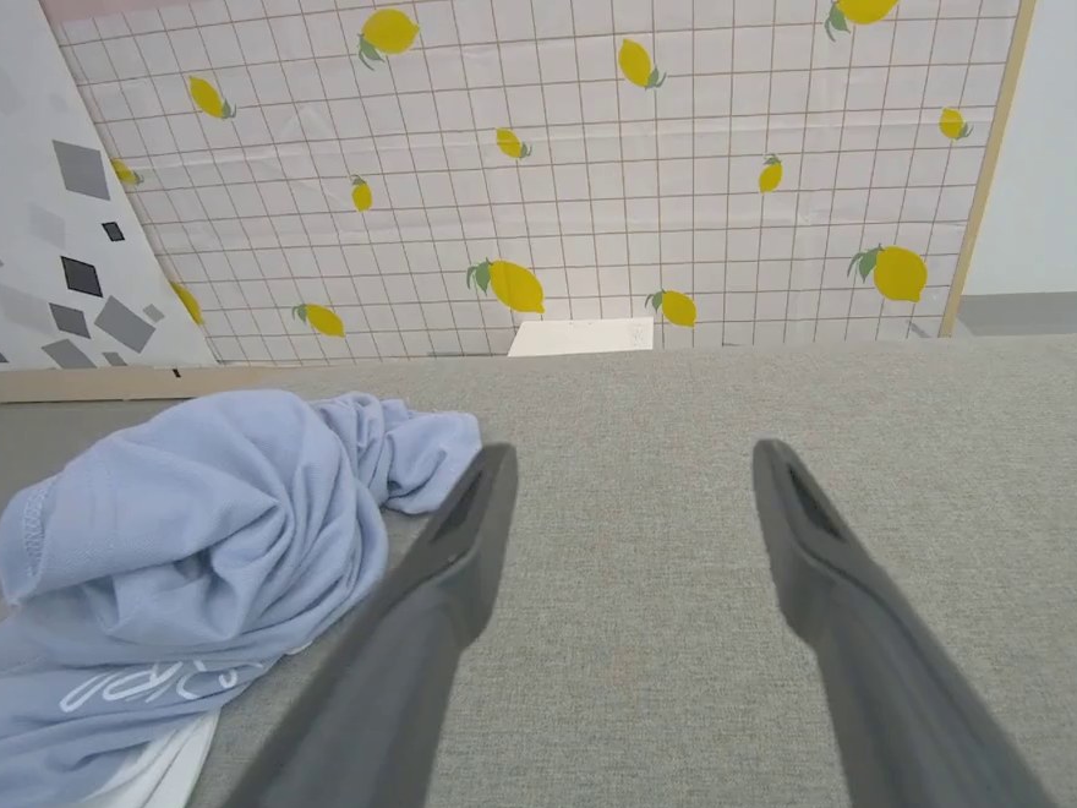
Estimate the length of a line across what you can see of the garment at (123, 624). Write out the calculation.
Physical size ~ 10.8 cm
Endpoints: (0, 520), (221, 707)
Size in the image = sqrt((221 - 0)**2 + (707 - 520)**2) = 289 px
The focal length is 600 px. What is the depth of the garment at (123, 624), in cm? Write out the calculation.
Distance = focal length * physical size / size in the image = 600 * 10.8 / 289 = 22.4 cm
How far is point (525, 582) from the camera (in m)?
0.270
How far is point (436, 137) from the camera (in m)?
0.820
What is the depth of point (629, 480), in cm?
32.0
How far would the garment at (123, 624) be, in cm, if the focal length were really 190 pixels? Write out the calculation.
Distance = focal length * physical size / size in the image = 190 * 10.8 / 289 = 7.1 cm
